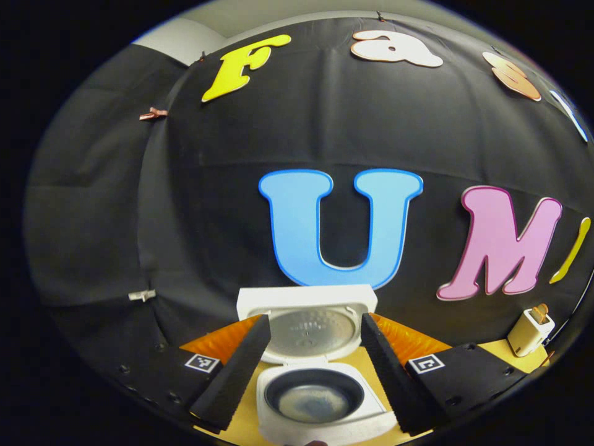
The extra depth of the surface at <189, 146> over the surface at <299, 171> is 98 millimetres.
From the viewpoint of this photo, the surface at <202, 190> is 506 millimetres away.
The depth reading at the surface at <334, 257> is 412 millimetres.
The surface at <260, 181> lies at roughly 430 millimetres from the camera.
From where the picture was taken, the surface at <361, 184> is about 355 millimetres away.
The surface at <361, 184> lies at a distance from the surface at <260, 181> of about 217 millimetres.
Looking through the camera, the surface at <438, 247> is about 324 millimetres away.
